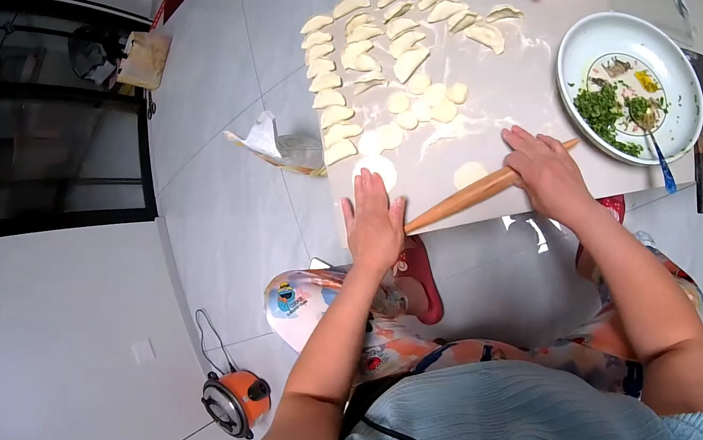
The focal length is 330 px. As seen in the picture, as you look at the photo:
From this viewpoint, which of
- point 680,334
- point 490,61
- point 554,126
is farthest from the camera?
point 490,61

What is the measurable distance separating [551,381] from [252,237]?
1.048m

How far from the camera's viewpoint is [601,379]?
0.307 meters

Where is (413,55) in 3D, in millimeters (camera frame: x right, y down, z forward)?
(92, -276, 491)

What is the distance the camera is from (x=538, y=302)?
72.2cm

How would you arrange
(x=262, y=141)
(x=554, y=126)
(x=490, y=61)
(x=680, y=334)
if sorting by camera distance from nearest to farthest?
(x=680, y=334)
(x=554, y=126)
(x=490, y=61)
(x=262, y=141)

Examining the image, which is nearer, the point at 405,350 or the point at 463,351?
the point at 463,351

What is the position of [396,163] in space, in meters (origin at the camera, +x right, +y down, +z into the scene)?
(0.071, -0.091, 0.520)

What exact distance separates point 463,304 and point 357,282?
481 millimetres

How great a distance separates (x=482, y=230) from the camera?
79.7 centimetres

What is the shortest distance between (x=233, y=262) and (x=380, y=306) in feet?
2.571

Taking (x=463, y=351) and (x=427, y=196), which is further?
(x=427, y=196)

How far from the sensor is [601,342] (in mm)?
328

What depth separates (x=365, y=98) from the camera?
544 mm

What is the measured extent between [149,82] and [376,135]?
145.3 centimetres

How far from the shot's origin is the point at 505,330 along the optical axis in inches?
29.69

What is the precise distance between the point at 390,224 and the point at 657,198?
713mm

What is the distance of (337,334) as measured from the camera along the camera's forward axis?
401 mm

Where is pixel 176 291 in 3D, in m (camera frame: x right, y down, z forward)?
(-0.840, 0.306, 1.364)

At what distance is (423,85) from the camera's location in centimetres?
49.6

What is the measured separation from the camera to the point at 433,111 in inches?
19.04

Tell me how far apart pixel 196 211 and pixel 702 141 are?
1591 mm
